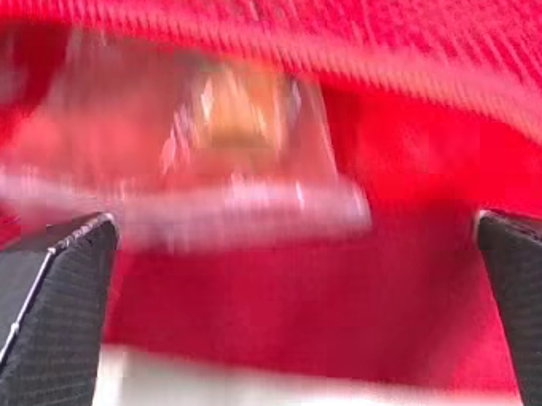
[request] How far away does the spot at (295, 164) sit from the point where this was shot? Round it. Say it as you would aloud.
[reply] ten centimetres
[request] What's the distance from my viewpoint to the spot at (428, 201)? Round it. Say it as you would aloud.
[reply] eleven centimetres
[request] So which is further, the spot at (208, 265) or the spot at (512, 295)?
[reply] the spot at (208, 265)
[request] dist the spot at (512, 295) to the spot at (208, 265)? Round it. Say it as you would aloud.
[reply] five centimetres
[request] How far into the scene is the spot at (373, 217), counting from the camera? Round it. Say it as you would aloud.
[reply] eleven centimetres
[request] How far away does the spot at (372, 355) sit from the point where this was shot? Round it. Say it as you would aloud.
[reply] eleven centimetres
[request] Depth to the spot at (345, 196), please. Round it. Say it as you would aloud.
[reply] ten centimetres
